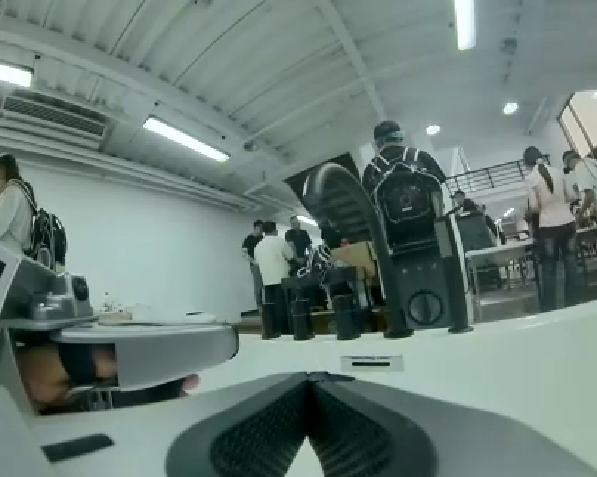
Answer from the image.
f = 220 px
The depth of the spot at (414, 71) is 2.1 m.
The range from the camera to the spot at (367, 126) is 2.9 m.
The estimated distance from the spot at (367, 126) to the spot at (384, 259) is 3.1 m.
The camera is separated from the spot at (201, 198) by 3.9 m.
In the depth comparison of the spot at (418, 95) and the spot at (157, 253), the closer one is the spot at (418, 95).
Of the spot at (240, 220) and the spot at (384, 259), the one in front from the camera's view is the spot at (384, 259).
